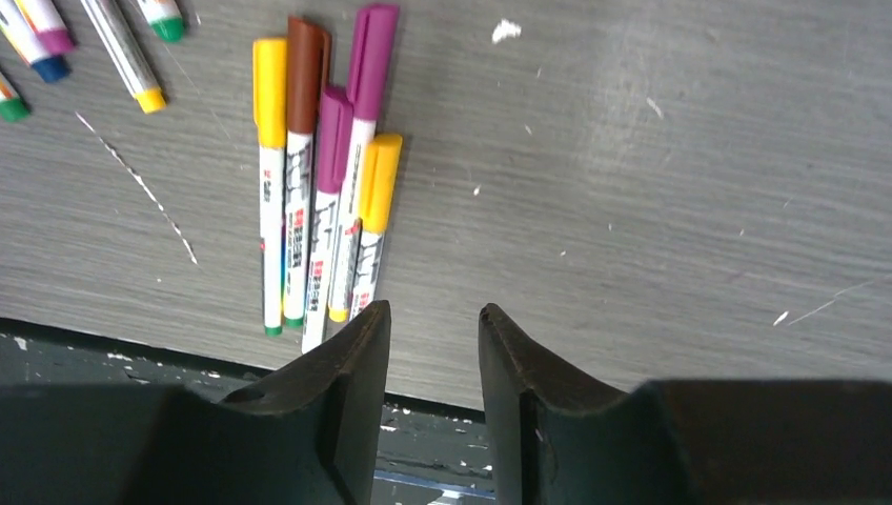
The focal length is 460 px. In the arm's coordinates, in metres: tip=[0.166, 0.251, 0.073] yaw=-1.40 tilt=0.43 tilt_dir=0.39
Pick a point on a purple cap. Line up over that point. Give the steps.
Purple cap: at (372, 53)
Going straight down, the gripper lands at: (447, 235)
Offset right in the picture ≈ -0.026 m
Offset up in the picture ≈ 0.077 m
Picture right, in the arm's axes = (cos(yaw), sin(yaw)) = (cos(-1.40), sin(-1.40)) = (0.170, -0.985)
Picture up, in the arm's axes = (-sin(yaw), cos(yaw)) = (0.985, 0.170)
Move = offset right · picture right + offset up · picture up = -0.026 · (0.170, -0.985) + 0.077 · (0.985, 0.170) = (0.071, 0.039) m
New position = tip + move = (0.166, 0.251) + (0.071, 0.039) = (0.237, 0.290) m
Distance to move = √(0.071² + 0.039²) = 0.081 m
Lined up before the move (within 0.02 m)? 0.081 ≥ 0.02, so no
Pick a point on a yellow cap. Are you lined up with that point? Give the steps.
Yellow cap: at (270, 47)
Going straight down, the gripper lands at: (447, 235)
Offset right in the picture ≈ -0.065 m
Offset up in the picture ≈ 0.078 m
Picture right, in the arm's axes = (cos(yaw), sin(yaw)) = (cos(-1.40), sin(-1.40)) = (0.170, -0.985)
Picture up, in the arm's axes = (-sin(yaw), cos(yaw)) = (0.985, 0.170)
Move = offset right · picture right + offset up · picture up = -0.065 · (0.170, -0.985) + 0.078 · (0.985, 0.170) = (0.066, 0.077) m
New position = tip + move = (0.166, 0.251) + (0.066, 0.077) = (0.232, 0.328) m
Distance to move = √(0.066² + 0.077²) = 0.101 m
Lined up (within 0.02 m)? 0.101 ≥ 0.02, so no
